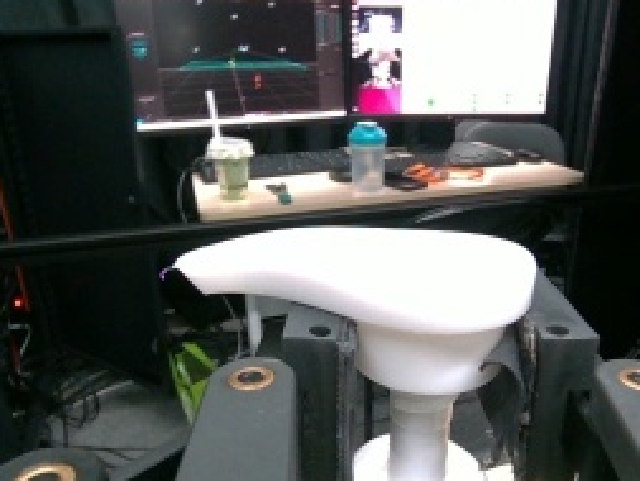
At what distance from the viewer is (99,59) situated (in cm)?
139.3

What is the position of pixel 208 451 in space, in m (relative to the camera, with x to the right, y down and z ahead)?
(-0.012, 0.023, 0.060)

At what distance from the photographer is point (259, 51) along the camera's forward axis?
1.503 m

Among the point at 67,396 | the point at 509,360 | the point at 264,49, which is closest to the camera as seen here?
the point at 509,360

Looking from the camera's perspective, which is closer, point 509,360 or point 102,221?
point 509,360

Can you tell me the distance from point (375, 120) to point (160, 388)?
110.1 cm

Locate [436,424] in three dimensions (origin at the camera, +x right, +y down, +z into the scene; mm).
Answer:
(21, 34, 98)

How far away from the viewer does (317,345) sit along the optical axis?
0.268 feet

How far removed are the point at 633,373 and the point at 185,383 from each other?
4.712 feet

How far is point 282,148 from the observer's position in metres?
1.803

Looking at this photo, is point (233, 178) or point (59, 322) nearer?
point (233, 178)

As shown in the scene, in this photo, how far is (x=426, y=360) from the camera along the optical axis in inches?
3.40

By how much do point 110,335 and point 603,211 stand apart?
4.949 ft

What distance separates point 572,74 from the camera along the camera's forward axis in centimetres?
222.7

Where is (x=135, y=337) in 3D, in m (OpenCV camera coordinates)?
(-0.560, 0.299, 1.710)

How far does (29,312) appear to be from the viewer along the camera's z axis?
1816 mm

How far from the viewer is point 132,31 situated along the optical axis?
54.71 inches

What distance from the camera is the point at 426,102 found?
1.607 m

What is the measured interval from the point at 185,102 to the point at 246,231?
1.867ft

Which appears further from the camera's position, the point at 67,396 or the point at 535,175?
the point at 67,396

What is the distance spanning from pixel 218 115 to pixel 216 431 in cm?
150.8

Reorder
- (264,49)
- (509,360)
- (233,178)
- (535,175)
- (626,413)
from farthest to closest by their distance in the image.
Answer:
(264,49), (535,175), (233,178), (509,360), (626,413)

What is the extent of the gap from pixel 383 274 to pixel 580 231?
143.9 centimetres
